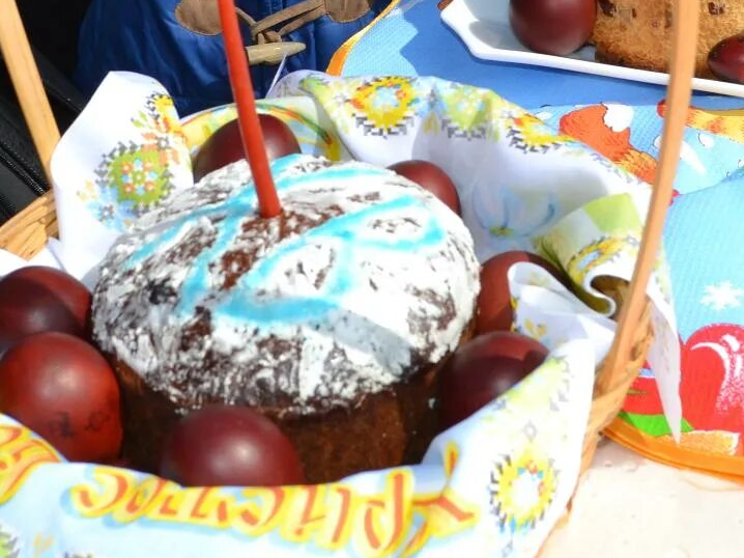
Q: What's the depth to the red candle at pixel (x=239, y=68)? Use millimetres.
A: 782 millimetres
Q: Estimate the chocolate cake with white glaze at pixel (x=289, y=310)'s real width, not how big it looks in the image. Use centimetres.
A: 14.4 centimetres
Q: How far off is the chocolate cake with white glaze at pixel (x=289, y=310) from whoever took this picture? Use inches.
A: 31.0 inches
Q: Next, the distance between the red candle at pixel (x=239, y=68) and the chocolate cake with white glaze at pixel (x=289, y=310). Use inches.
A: 3.6 inches
